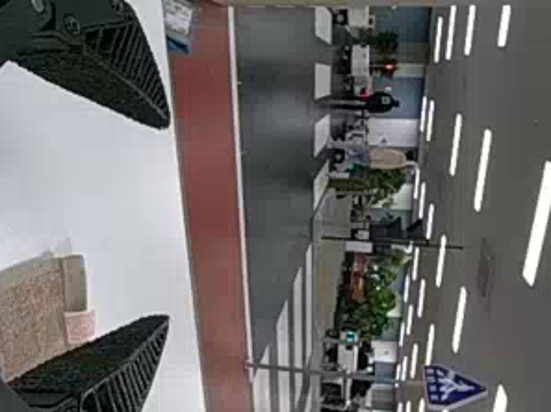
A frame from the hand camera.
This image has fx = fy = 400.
To move the blue triangular sign off the picture by the shortest route, should it be slid right or left? Return JSON.
=> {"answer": "right"}
Measuring x from the photo's centre, increasing to the left, is the blue triangular sign's horizontal error negative or positive? Return JSON.
=> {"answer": "negative"}
